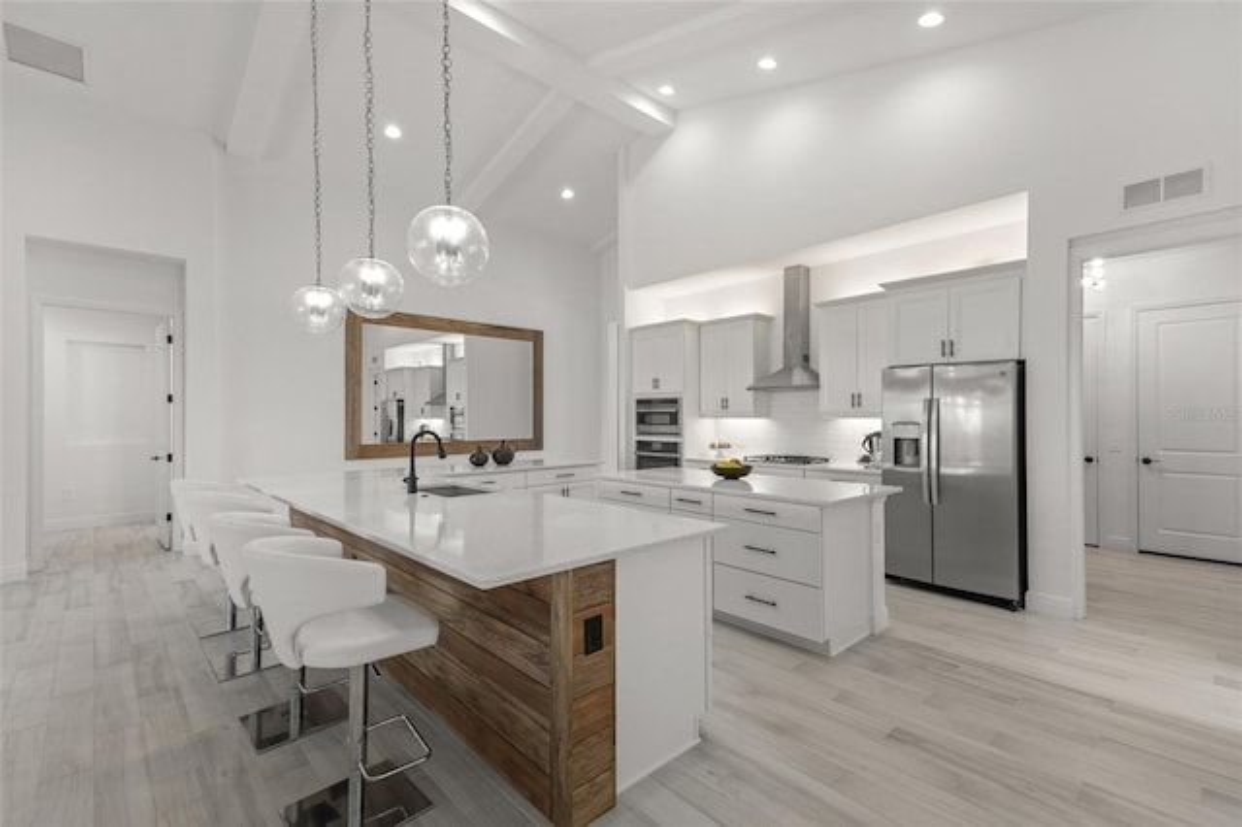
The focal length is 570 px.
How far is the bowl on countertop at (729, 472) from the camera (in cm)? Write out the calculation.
Endpoints: (710, 470), (752, 470)
True size ≈ 27.0 cm
Apparent size = 752 − 710 = 42 px
Distance from the camera = focal length × true size / apparent size = 570 × 27.0 / 42 = 366.4 cm
